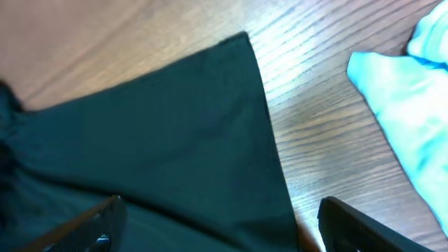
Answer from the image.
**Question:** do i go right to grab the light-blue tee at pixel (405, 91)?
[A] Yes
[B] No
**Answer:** A

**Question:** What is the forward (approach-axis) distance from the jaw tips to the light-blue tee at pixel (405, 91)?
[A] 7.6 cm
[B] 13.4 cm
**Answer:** B

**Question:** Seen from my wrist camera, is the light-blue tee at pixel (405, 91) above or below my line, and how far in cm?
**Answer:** Up: 1.3 cm.

